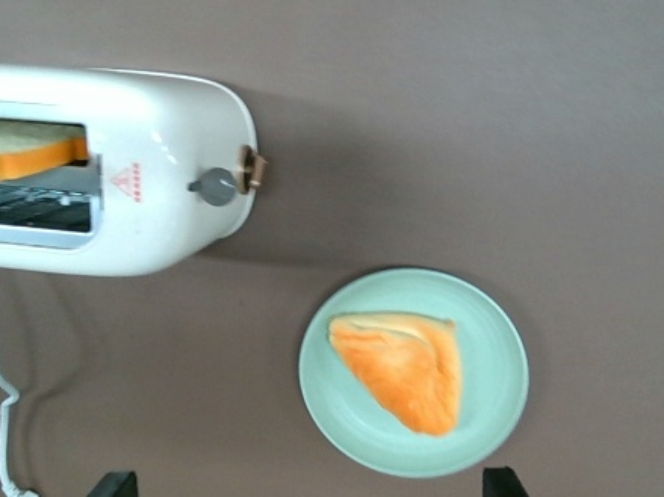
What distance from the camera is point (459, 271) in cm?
49.8

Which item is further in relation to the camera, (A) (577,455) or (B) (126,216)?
(A) (577,455)

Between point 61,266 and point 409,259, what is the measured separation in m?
0.27

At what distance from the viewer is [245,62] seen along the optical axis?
487mm

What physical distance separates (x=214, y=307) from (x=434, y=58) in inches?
11.48

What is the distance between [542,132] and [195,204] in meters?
0.28

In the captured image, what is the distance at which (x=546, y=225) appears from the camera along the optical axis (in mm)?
477

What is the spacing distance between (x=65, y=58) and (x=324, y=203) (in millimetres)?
255

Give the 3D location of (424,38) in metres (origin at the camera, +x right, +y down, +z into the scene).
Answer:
(0.073, -0.165, 0.460)

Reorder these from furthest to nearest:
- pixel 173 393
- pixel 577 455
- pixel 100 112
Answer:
pixel 173 393
pixel 577 455
pixel 100 112

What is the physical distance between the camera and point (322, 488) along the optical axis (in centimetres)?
57.0

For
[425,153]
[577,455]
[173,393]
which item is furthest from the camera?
[173,393]

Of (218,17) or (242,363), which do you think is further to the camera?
(242,363)

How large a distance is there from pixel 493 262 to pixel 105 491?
1.354 ft

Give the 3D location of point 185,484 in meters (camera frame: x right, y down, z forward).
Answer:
(-0.150, 0.242, 0.594)

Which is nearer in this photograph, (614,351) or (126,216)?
(126,216)

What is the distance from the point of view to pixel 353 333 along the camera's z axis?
49.4cm

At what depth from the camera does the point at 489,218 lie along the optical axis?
483 mm

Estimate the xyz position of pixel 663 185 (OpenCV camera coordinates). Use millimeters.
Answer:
(264, -51, 455)

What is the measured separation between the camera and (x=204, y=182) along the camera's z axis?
36.8cm

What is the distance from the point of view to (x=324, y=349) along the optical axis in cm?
52.3

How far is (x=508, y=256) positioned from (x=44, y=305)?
0.44 metres

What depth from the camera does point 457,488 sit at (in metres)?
0.55
